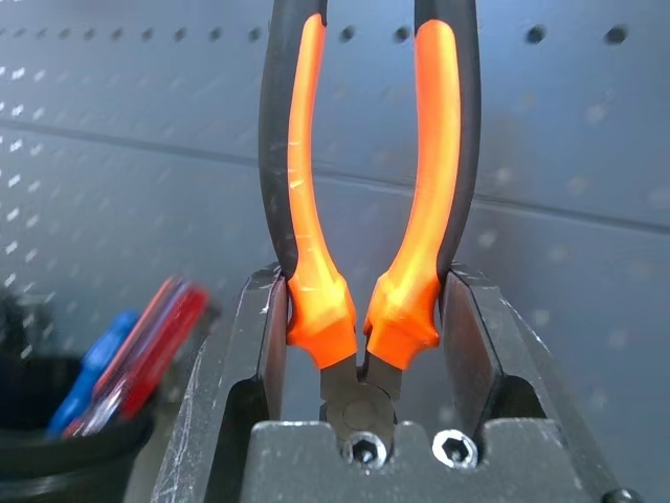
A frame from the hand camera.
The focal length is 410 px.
the depth at point 439,210? Reply in plain English.
Answer:
I'd estimate 12.1 centimeters.
Need depth of the orange-and-black-handled pliers at 400,312 from the camera. Reply in plain English.
Answer:
It's roughly 12.4 centimeters from the lens.
